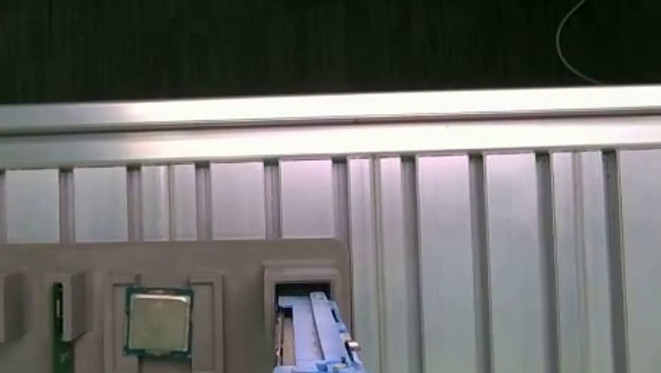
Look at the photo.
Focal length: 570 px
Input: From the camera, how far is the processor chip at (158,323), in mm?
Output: The depth is 308 millimeters.
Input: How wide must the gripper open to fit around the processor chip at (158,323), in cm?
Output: About 3.6 centimeters.
